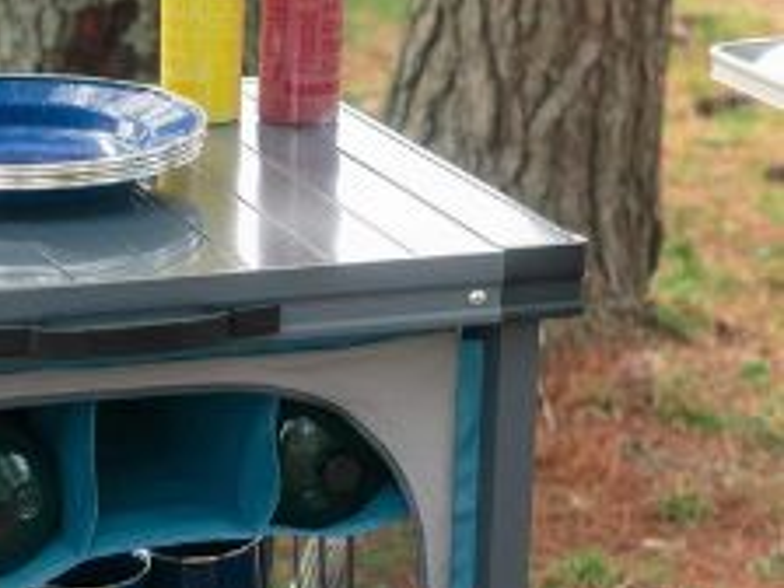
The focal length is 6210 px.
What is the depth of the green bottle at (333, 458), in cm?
543.0
